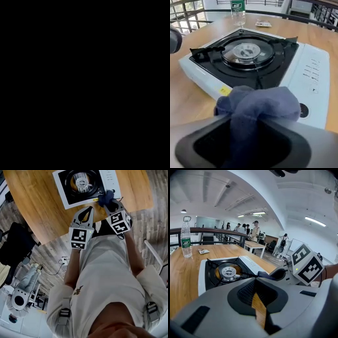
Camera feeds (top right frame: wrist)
Prompt: Range to the surface at (273, 28)?
Response: Approximately 52.1 cm.

Prompt: How far is the blue cloth at (256, 119) from where the picture was taken?
Response: Estimated at 9.7 cm.

Prompt: Compared to the surface at (279, 127), how much farther from the lens is the surface at (251, 13)?
Response: Looks like 78.7 cm.

